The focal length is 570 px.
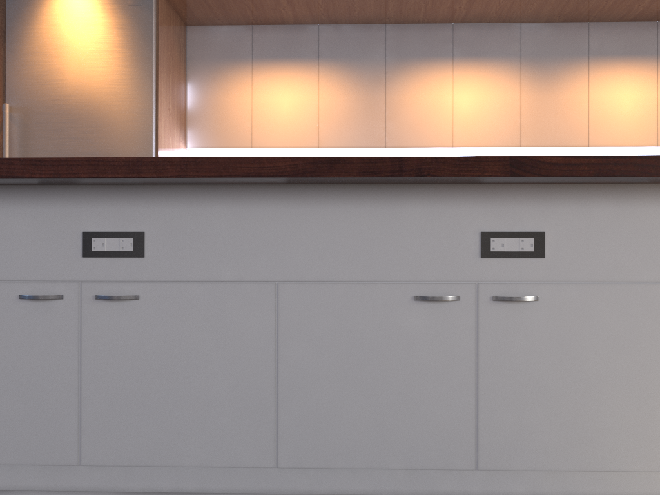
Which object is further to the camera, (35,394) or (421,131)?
(421,131)

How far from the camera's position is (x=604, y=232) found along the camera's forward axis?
57.5 inches

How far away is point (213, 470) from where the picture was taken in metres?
1.49

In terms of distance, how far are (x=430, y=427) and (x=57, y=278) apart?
105 centimetres

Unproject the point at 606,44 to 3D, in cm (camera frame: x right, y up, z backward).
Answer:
(181, 154, -409)

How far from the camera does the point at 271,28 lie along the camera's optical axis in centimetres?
416

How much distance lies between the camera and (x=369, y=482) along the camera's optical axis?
1.47 metres

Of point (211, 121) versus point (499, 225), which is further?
point (211, 121)

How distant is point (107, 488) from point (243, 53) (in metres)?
3.40

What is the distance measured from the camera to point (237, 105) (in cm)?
416

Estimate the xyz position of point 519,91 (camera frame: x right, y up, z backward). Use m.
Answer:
(1.19, 1.21, -4.11)

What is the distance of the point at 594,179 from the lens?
1.39 meters

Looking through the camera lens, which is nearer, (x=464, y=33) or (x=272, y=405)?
(x=272, y=405)

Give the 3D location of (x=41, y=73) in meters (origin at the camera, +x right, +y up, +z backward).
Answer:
(-1.96, 1.17, -3.58)

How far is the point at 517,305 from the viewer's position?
146cm

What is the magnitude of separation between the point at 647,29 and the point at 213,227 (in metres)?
3.91

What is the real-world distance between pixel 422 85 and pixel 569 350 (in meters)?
3.06

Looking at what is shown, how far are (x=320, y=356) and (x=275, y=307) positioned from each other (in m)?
0.17

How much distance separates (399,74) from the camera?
413cm

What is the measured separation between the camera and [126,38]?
3.57 m

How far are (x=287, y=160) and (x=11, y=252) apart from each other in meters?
0.78
